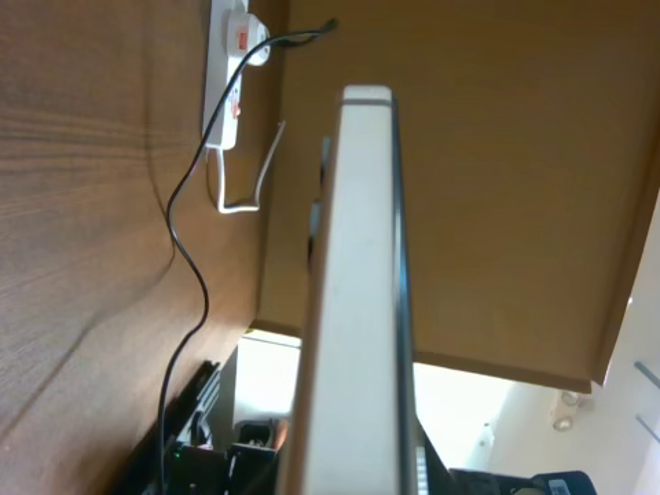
Ranking the spot at pixel (68, 216) and the spot at pixel (237, 289) by distance from the camera, which comes out farther?
Answer: Between the spot at pixel (68, 216) and the spot at pixel (237, 289), the greater distance from the camera belongs to the spot at pixel (237, 289).
Ranking the spot at pixel (72, 462) and the spot at pixel (531, 424) by distance from the camera, which comes out farther?
Answer: Between the spot at pixel (72, 462) and the spot at pixel (531, 424), the greater distance from the camera belongs to the spot at pixel (531, 424).
Ranking the spot at pixel (607, 91) and the spot at pixel (134, 156) by distance from the camera, which comes out farther?
Answer: Between the spot at pixel (607, 91) and the spot at pixel (134, 156), the greater distance from the camera belongs to the spot at pixel (607, 91).
the camera and the spot at pixel (609, 259) more than 1700 mm apart?
Answer: no
How far is the spot at pixel (68, 216) to the spot at pixel (607, 91)? Use mm.
Answer: The distance from the spot at pixel (68, 216) to the spot at pixel (607, 91) is 920 mm.
